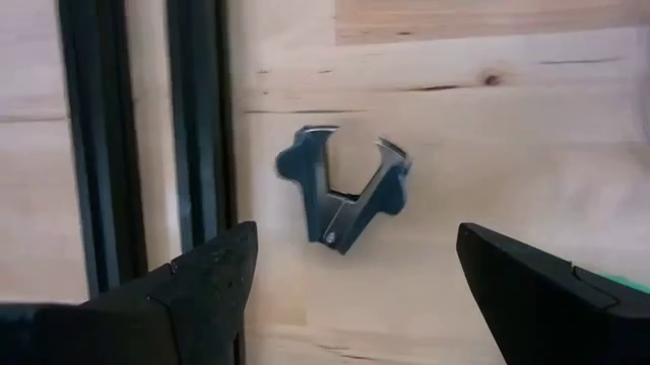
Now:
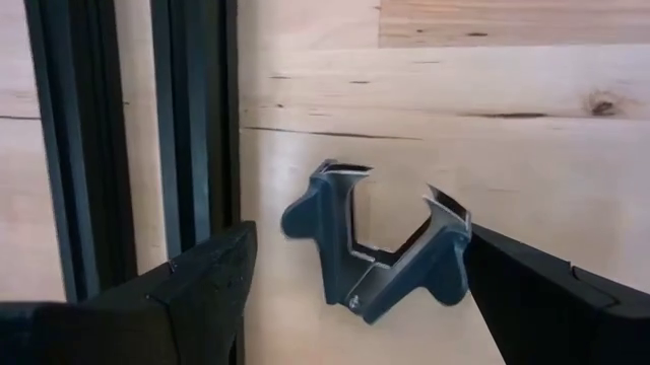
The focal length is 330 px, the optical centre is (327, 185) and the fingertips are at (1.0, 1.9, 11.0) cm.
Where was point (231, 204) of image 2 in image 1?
[229, 173]
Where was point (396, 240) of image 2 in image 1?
[360, 186]
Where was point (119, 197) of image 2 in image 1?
[134, 180]
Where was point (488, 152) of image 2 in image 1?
[419, 115]
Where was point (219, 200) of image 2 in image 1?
[220, 171]
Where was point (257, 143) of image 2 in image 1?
[249, 124]
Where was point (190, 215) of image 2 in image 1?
[198, 183]
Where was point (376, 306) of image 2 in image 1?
[348, 238]
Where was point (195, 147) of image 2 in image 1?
[202, 127]
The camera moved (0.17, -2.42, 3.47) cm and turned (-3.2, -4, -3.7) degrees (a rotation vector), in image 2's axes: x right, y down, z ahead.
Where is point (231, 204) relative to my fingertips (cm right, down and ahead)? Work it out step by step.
Same point in image 1: (229, 173)
Lens distortion: small
Corrected for the turn = (229, 173) rotated by (3.2, 4, 3.7) degrees = (255, 149)
Shift in y = 149 - 204 = -55 px
Pixels from centre = 149 - 185 = -36 px
Depth = (focal length * move down - pixels from centre * move ahead) / shift = (330 * (-2.42) - (-36) * 3.47) / (-55) = (-798.6 - (-124.92)) / (-55) = -673.68 / (-55) = 12.2 cm
Right of the camera = (x - centre x) * depth / focal length = (231 - 327) * 12.2 / 330 = -3.5 cm
Down from the camera = (y - centre y) * depth / focal length = (204 - 185) * 12.2 / 330 = 0.7 cm
From the fingertips = (right, down, depth) - fingertips = (-3.5, 0.7, 12.2) - (1.0, 1.9, 11.0) = (-4.5, -1.2, 1.2) cm
If I closed now, would that point be between the fingertips? no
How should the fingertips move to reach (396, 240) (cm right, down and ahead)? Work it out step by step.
Same point in image 1: (360, 186)
Lens distortion: small
Corrected for the turn = (360, 186) rotated by (3.2, 4, 3.7) degrees = (384, 170)
Shift in y = 170 - 240 = -70 px
Pixels from centre = 170 - 185 = -15 px
Depth = (focal length * move down - pixels from centre * move ahead) / shift = (330 * (-2.42) - (-15) * 3.47) / (-70) = (-798.6 - (-52.05)) / (-70) = -746.55 / (-70) = 10.7 cm
Right of the camera = (x - centre x) * depth / focal length = (396 - 327) * 10.7 / 330 = 2.2 cm
Down from the camera = (y - centre y) * depth / focal length = (240 - 185) * 10.7 / 330 = 1.8 cm
From the fingertips = (right, down, depth) - fingertips = (2.2, 1.8, 10.7) - (1.0, 1.9, 11.0) = (1.2, -0.1, -0.3) cm
If I closed now, would that point be between the fingertips? yes
